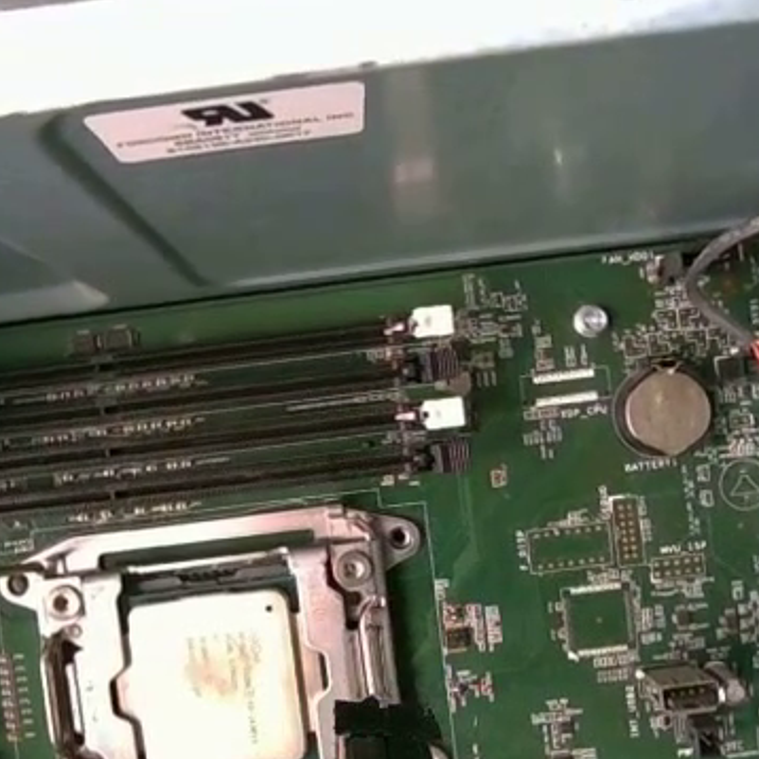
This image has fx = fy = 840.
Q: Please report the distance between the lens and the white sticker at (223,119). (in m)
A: That's 0.093 m.
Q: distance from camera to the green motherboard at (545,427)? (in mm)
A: Estimated at 204 mm.
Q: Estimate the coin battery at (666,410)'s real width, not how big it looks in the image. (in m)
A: Maybe 0.023 m.
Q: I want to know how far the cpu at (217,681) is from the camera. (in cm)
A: Maybe 19.7 cm.
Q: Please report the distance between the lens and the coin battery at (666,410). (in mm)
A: 197 mm.
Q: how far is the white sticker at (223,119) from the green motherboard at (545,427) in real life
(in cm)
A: 13.3 cm
